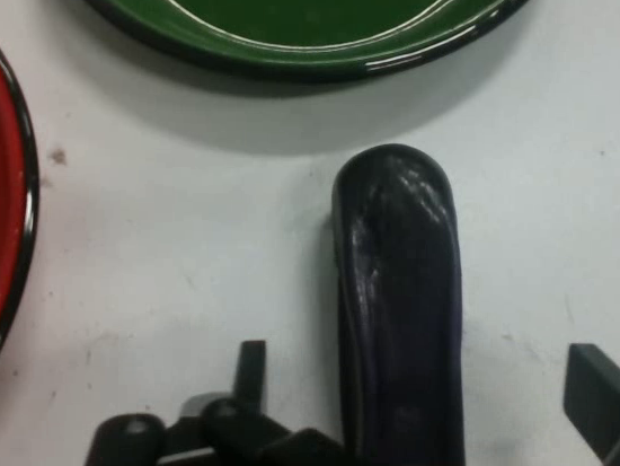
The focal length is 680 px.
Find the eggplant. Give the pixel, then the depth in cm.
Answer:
(400, 263), 21.7 cm

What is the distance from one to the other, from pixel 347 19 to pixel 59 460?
20.0 centimetres

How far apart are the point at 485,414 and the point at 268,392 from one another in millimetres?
73

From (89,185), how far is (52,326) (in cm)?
5.6

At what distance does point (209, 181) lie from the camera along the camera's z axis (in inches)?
10.28

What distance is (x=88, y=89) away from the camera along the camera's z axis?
0.276 m

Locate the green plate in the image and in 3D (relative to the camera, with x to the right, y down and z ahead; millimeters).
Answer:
(310, 16), at (0, -90, 286)

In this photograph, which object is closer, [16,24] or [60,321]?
[60,321]

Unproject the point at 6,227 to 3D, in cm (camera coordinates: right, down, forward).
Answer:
(-9.6, -0.2, 21.6)

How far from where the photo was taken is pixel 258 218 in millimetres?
256

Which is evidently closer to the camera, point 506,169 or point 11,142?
point 11,142

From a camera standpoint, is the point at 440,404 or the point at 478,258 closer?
the point at 440,404

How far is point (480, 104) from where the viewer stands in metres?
0.278

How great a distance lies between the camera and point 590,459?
224 millimetres

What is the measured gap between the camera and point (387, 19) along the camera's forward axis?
286mm

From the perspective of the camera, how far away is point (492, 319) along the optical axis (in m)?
0.242

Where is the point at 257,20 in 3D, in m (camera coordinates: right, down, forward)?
(-0.022, -0.088, 0.284)

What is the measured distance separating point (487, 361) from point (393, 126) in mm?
98

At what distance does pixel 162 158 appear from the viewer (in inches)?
10.42
